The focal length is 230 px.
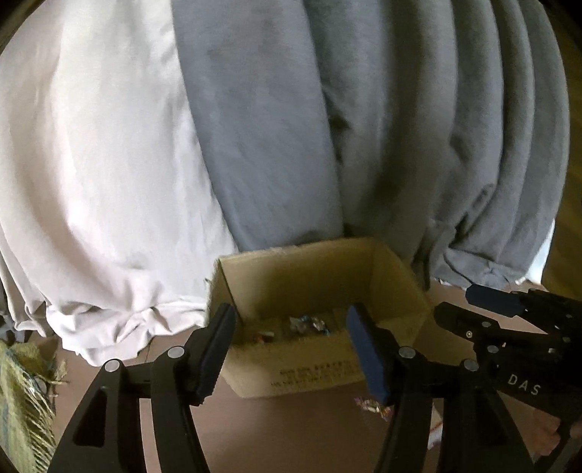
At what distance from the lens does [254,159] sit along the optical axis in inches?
10.61

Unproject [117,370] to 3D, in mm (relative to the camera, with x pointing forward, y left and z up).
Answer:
(55, 62, -46)

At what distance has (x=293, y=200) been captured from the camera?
0.286 metres

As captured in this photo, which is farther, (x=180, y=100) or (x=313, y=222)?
(x=313, y=222)

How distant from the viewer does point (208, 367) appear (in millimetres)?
70

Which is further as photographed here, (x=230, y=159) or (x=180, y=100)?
(x=230, y=159)

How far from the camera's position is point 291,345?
0.191 metres

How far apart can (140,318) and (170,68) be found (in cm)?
43.8

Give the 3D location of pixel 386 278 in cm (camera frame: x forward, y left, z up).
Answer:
(30.7, -13.5, -5.9)

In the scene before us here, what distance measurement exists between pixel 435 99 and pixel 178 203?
315 mm

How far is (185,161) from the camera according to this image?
9.49 inches

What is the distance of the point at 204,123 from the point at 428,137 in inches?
10.46

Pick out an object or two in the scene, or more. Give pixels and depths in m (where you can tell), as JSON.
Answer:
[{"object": "pale cream curtain", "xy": [85, 142]}, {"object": "curtains", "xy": [256, 142], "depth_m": 0.253}, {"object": "frayed greenish rug", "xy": [17, 400]}]

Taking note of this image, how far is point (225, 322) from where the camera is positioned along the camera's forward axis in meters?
0.098

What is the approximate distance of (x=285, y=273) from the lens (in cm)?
33.1

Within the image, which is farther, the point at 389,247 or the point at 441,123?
the point at 389,247

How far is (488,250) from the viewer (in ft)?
1.176

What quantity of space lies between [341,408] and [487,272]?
16.69 inches
